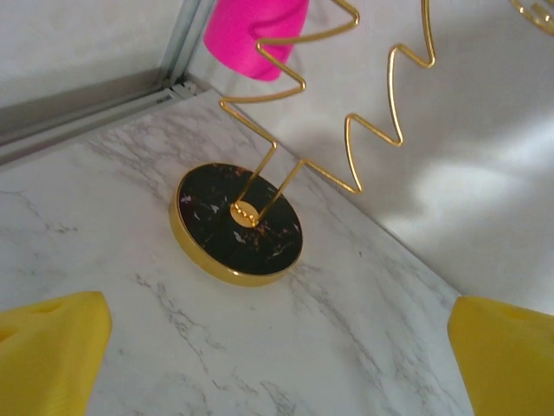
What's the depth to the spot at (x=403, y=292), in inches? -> 18.6 inches
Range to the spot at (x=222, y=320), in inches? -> 12.0 inches
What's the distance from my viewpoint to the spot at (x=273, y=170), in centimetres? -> 49.4 centimetres
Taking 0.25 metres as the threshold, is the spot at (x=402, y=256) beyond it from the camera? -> yes
